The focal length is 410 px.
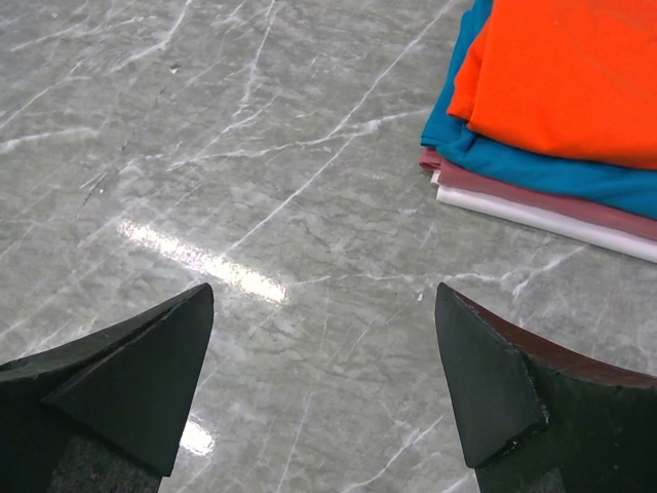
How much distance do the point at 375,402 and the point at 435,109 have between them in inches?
10.60

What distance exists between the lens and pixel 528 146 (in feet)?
1.069

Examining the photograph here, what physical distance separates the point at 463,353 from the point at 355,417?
24.5 centimetres

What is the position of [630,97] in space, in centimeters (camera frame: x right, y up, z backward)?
(23.8, 11.9, -32.3)

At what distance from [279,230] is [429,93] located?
0.221 metres

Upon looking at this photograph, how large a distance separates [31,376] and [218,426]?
0.299 m

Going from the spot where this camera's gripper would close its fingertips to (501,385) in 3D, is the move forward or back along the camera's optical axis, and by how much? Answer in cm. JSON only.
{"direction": "back", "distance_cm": 6.1}

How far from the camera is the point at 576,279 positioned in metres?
0.367

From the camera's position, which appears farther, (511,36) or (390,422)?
(511,36)

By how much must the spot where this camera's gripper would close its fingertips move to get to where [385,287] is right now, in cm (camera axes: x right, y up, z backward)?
(5.0, -2.0, -21.8)

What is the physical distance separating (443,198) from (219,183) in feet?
0.726

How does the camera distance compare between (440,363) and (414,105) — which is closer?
(440,363)

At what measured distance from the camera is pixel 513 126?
324mm

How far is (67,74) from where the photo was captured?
1.482 ft

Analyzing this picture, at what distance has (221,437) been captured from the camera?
32.9 centimetres

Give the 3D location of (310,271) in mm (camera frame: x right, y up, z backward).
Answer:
(-24, -25, -373)

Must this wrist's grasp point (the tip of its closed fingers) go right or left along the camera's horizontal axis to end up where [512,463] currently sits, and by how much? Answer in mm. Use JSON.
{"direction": "right", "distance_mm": 42}

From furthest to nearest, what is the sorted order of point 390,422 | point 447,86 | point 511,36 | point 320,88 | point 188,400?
point 320,88, point 447,86, point 511,36, point 390,422, point 188,400

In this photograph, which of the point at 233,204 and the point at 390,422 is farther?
the point at 233,204

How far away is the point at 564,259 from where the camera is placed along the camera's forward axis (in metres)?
0.373

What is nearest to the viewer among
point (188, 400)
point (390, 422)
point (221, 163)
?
point (188, 400)

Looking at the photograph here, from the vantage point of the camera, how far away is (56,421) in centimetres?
6.8

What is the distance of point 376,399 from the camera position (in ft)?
1.104

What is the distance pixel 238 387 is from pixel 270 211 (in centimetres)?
16.3

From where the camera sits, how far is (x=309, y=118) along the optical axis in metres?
0.427

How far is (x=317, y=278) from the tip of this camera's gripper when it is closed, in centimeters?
22.2

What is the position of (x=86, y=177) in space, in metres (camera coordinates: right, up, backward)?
(-0.255, 0.069, -0.408)
